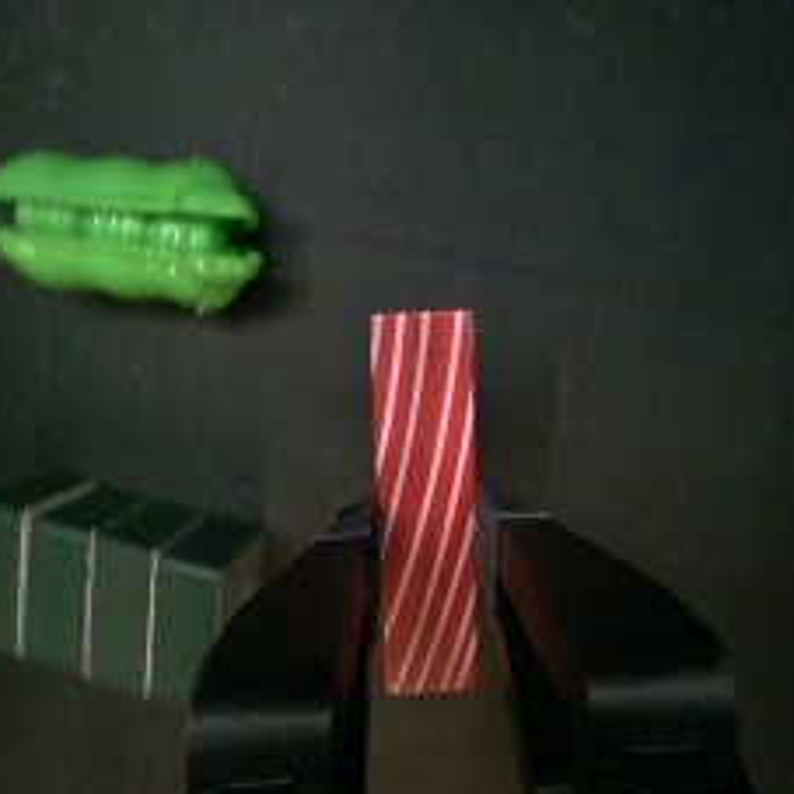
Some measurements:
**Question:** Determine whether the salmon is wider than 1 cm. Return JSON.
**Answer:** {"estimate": true}

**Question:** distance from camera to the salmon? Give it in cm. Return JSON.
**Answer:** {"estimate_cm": 12.8}

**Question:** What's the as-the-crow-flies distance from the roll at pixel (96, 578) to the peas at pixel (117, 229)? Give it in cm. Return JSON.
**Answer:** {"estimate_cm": 8.2}

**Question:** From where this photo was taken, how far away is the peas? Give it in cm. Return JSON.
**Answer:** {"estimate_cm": 17.0}

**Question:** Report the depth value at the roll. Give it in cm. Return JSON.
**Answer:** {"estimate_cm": 17.0}

